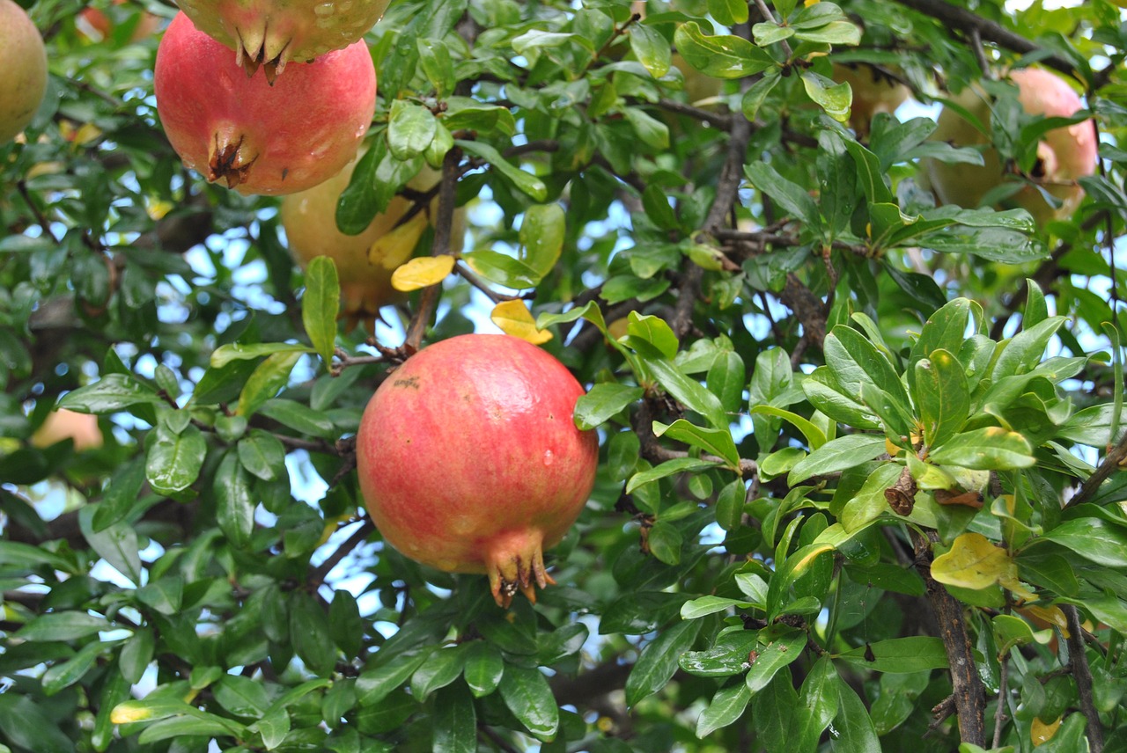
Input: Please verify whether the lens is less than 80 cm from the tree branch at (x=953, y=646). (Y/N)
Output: Y
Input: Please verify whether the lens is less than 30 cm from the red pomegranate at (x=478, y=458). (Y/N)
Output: N
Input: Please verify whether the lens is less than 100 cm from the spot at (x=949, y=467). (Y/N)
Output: Y
